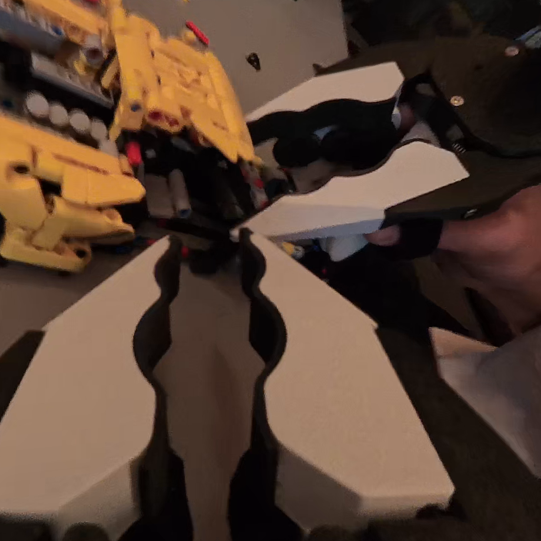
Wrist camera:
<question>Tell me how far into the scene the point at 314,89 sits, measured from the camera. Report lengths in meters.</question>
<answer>~0.235 m</answer>
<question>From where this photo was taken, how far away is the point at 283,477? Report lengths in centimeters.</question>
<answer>~7.1 cm</answer>
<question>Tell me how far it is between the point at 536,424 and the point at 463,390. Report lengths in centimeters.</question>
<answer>~5.1 cm</answer>
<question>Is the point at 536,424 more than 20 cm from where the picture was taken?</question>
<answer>Yes</answer>
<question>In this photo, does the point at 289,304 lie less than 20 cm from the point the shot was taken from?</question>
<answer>Yes</answer>
